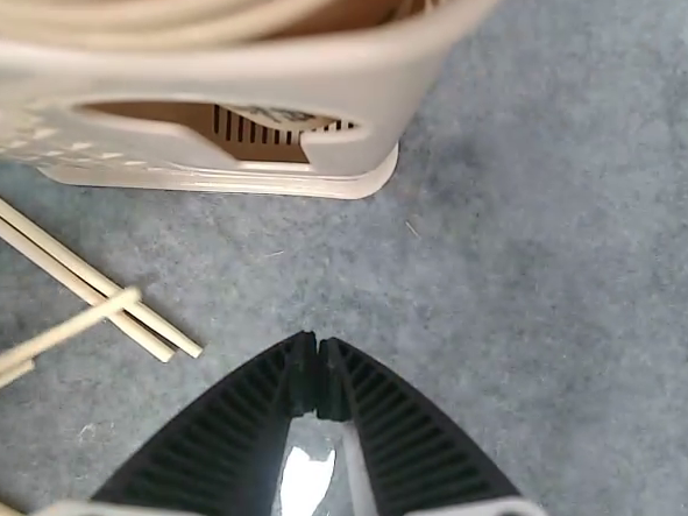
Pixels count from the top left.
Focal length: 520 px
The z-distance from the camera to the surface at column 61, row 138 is 4.7 inches.
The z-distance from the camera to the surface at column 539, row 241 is 8.2 inches.
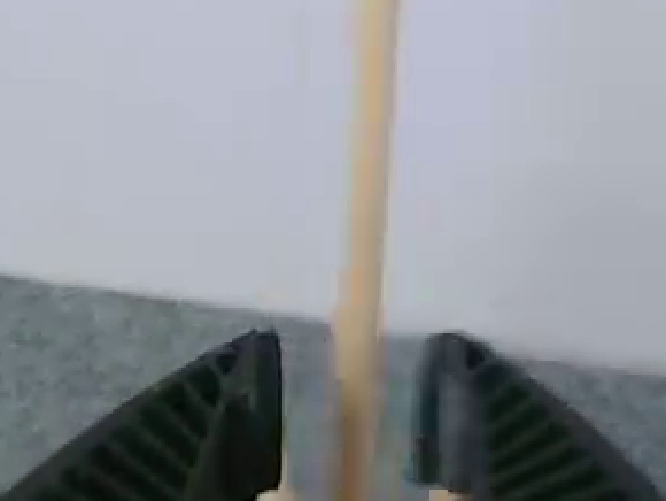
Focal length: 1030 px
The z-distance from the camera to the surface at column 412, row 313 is 16.1 inches.
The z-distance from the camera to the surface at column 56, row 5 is 13.5 inches.
